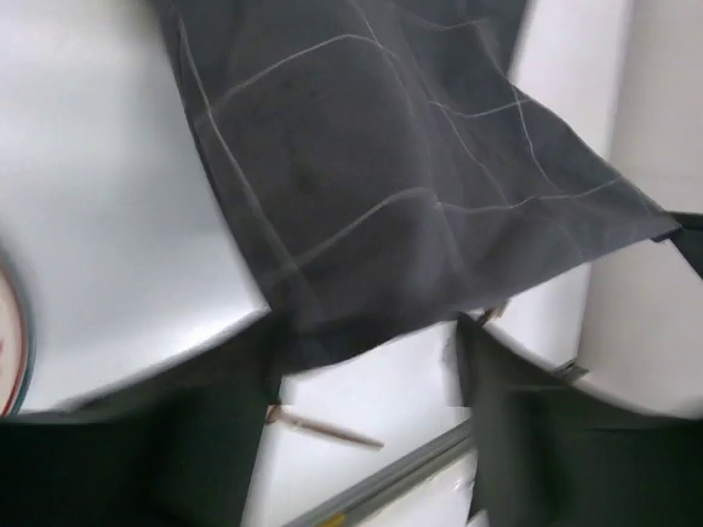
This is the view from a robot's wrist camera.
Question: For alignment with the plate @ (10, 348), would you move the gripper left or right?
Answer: left

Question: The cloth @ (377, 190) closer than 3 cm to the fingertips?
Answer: no

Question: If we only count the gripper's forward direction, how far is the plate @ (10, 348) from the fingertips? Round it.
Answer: 0.04 m

